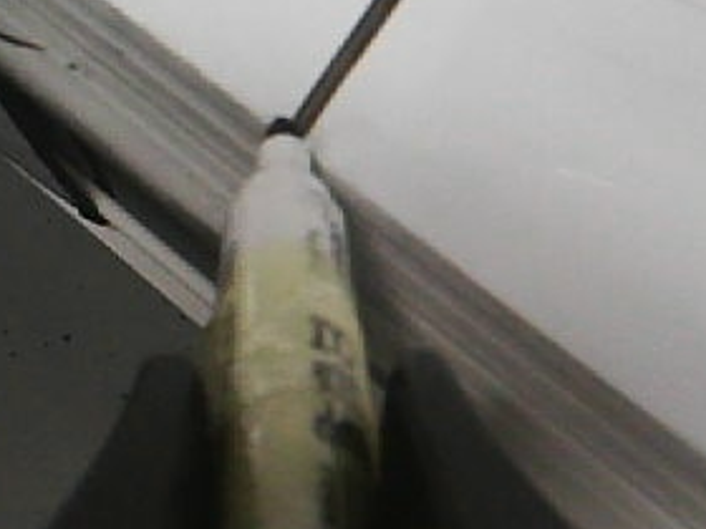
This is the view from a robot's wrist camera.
- estimated depth of the spot at pixel (588,353) (millimetres): 161
- estimated depth of the spot at pixel (240,79) (millimetres): 175
- estimated depth of the spot at pixel (427,273) (millimetres): 168
- estimated depth of the spot at pixel (470,253) (millimetres): 165
